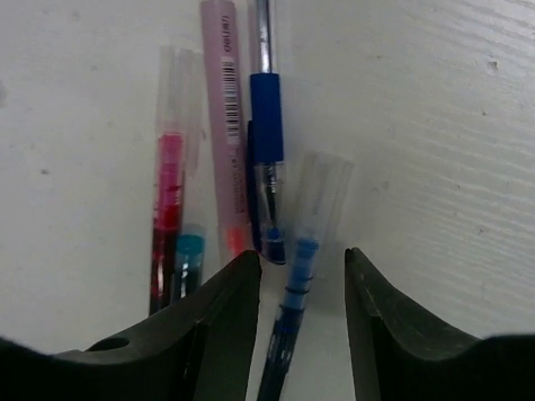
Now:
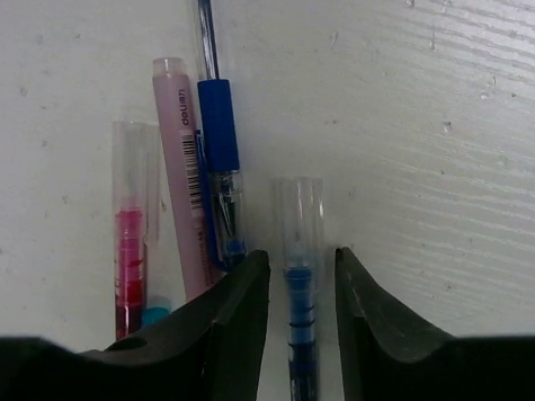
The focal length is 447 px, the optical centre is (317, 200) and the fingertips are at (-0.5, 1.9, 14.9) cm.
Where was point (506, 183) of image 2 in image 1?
out of view
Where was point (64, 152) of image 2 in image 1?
[112, 76]
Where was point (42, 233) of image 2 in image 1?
[86, 155]
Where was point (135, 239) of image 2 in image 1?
[175, 164]
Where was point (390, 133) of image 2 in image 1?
[433, 71]
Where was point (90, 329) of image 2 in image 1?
[127, 251]
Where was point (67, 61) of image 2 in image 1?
out of view
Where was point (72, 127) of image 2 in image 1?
[121, 52]
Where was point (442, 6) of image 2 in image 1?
out of view
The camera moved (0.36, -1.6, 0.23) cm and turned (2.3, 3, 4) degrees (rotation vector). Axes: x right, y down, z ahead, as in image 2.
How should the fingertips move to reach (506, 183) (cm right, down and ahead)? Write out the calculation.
Match in image 1: out of view, so can't triangulate
Depth by eye ≈ 13.7 cm
Right of the camera = (x - centre x) × depth / focal length = (506 - 317) × 13.7 / 447 = 5.8 cm
Down from the camera = (y - centre y) × depth / focal length = (183 - 200) × 13.7 / 447 = -0.5 cm
Offset = (right, down, depth) - fingertips = (5.8, -0.5, 13.7) - (-0.5, 1.9, 14.9) = (6.3, -2.4, -1.2) cm
Between the fingers? no
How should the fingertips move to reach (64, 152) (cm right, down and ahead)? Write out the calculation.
Match in image 1: (112, 76)
Lens distortion: small
With the camera's turn undone = (112, 76) rotated by (-2.3, -3, -4) degrees = (77, 108)
Disparity in y = 108 - 152 = -44 px
Pixels from centre = 108 - 200 = -92 px
Depth = (focal length × move down - pixels from centre × move ahead) / disparity = (447 × (-1.6) - (-92) × 0.23) / (-44) = (-715.2 - (-21.16)) / (-44) = -694.04 / (-44) = 15.8 cm
Right of the camera = (x - centre x) × depth / focal length = (64 - 317) × 15.8 / 447 = -8.9 cm
Down from the camera = (y - centre y) × depth / focal length = (152 - 200) × 15.8 / 447 = -1.7 cm
Offset = (right, down, depth) - fingertips = (-8.9, -1.7, 15.8) - (-0.5, 1.9, 14.9) = (-8.4, -3.6, 0.9) cm
Between the fingers? no
